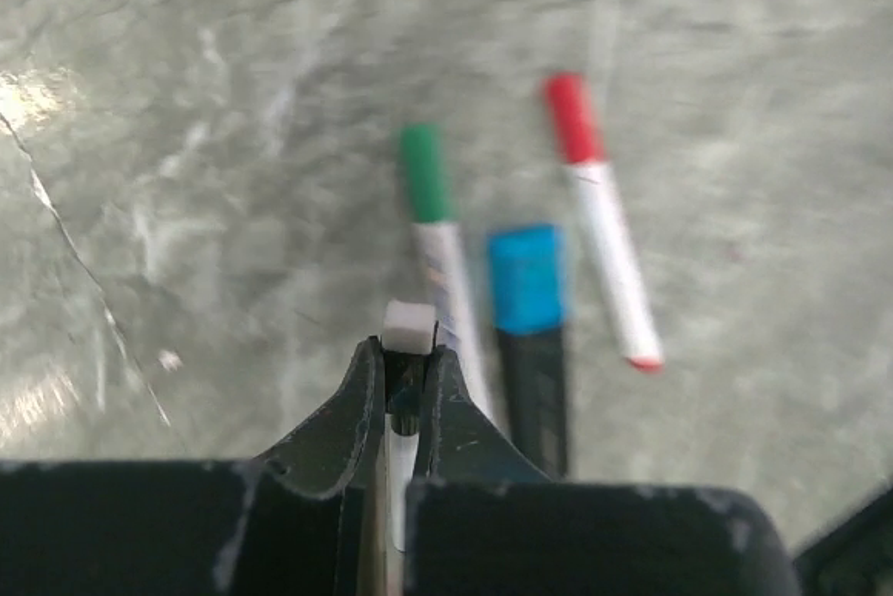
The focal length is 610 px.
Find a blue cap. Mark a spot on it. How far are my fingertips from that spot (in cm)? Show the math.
Where the fingertips would meet: pixel (417, 360), depth ≈ 14.9 cm
Blue cap: pixel (524, 254), depth ≈ 20.2 cm
Forward = object depth - fingertip depth = 20.2 - 14.9 = 5.3 cm
Right of the fingertips ≈ 3.4 cm
Down from the fingertips ≈ -2.9 cm
Straight-line distance = sqrt(forward^2 + right^2 + down^2) = sqrt(5.3^2 + 3.4^2 + (-2.9)^2) = 6.9 cm
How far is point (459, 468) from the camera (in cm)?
7.8
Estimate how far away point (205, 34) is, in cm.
16.1
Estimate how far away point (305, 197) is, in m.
0.18
